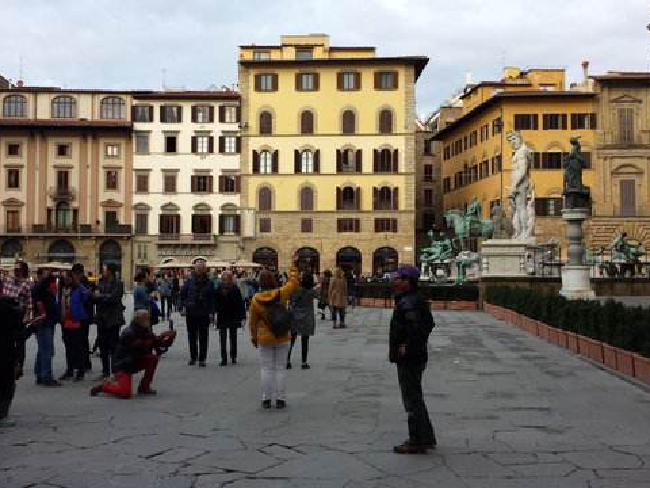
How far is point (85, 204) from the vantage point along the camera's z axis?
57597mm

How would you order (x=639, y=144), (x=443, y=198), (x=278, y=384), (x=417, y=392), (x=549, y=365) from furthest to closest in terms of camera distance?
(x=443, y=198) → (x=639, y=144) → (x=549, y=365) → (x=278, y=384) → (x=417, y=392)

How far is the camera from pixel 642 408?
8.60m

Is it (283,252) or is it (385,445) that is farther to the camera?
(283,252)

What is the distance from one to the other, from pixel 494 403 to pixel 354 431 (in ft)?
7.37

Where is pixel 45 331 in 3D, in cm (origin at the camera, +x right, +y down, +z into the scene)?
(-376, 118, 1037)

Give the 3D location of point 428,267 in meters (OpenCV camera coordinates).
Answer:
(4.46, 1.02, 33.73)

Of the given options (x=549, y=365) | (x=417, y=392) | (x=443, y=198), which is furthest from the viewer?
(x=443, y=198)

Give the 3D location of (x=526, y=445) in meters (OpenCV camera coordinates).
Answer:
(1.77, 1.77, 6.93)

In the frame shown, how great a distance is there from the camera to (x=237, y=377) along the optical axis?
11.6 metres

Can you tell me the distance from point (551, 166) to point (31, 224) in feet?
124

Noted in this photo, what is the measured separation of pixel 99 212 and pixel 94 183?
7.17 ft

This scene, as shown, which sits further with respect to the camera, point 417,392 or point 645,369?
point 645,369

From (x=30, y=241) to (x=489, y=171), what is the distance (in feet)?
111

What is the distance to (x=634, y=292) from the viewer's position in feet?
83.7

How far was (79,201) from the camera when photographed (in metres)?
57.5

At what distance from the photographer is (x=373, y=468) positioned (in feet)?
20.3

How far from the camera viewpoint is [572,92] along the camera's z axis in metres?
53.6

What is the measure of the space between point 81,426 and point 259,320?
7.59ft

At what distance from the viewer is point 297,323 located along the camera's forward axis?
12156 mm

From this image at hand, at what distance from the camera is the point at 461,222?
30.2 m

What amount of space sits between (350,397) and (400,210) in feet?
158

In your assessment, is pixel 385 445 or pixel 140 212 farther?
pixel 140 212
